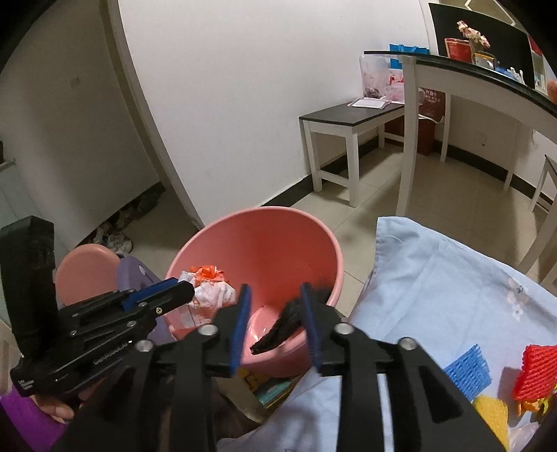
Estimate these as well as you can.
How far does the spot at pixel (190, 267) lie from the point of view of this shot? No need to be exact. 29 cm
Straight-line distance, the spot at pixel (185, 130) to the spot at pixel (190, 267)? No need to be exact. 59 cm
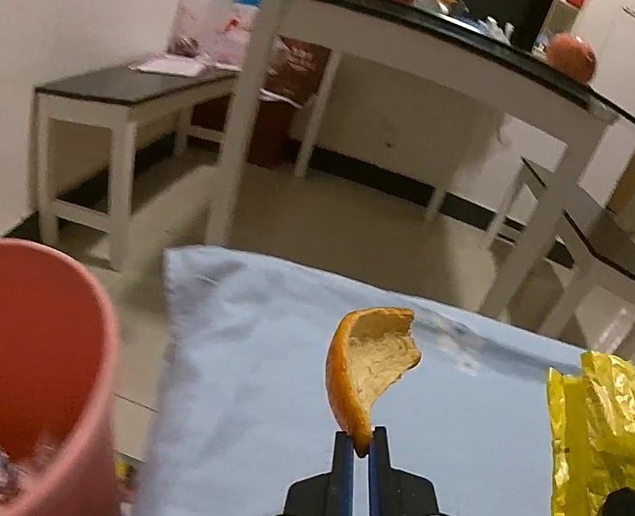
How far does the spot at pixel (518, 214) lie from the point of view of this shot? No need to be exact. 191 cm
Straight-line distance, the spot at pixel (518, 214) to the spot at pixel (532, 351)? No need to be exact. 177 cm
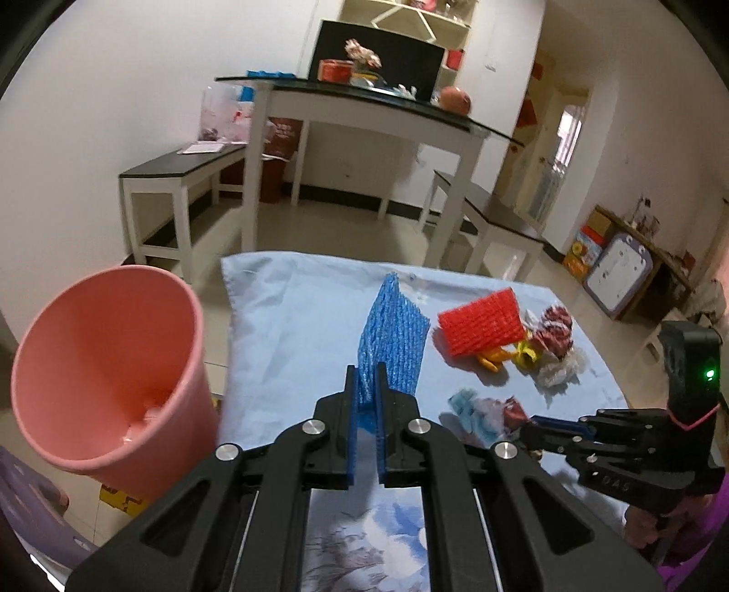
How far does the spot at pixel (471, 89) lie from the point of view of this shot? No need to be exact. 141 cm
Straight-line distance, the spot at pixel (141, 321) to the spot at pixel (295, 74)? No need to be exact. 183 cm
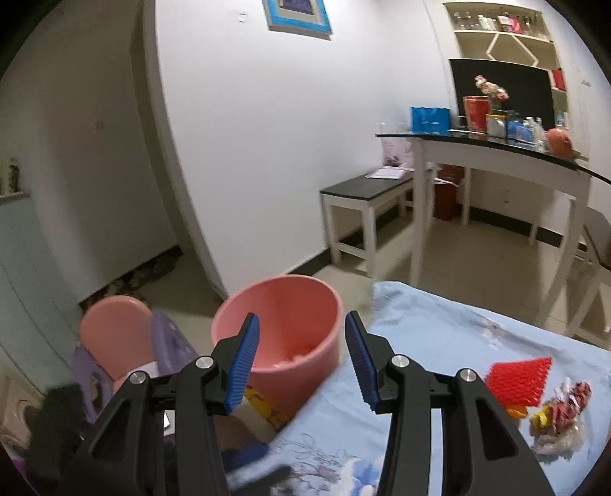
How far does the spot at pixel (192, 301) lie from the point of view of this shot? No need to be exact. 131 cm
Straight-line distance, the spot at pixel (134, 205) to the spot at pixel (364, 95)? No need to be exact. 194 cm
